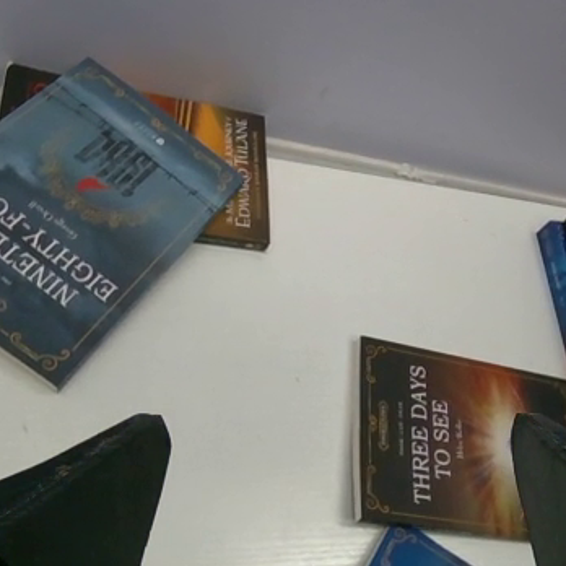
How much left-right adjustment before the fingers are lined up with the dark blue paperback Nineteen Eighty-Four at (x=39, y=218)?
left 20.5 centimeters
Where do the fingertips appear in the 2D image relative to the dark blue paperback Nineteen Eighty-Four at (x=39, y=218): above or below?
below
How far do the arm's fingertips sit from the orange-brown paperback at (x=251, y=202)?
39.2 centimeters
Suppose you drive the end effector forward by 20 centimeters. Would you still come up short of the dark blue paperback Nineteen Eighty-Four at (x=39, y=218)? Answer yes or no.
yes
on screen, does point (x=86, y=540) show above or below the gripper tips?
below
